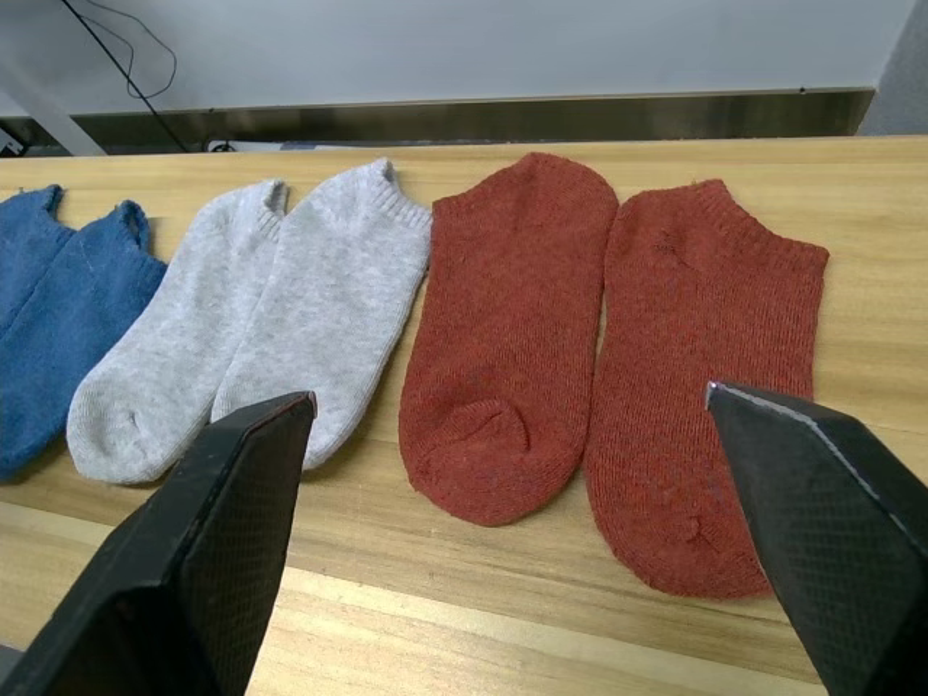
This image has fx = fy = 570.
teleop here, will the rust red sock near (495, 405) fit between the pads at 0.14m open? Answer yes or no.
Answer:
yes
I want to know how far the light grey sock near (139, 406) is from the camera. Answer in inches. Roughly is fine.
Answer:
10in
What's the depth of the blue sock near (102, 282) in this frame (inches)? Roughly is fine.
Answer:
13in
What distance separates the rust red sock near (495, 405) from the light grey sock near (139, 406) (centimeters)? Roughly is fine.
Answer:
17cm
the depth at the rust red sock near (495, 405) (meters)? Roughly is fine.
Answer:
0.23m
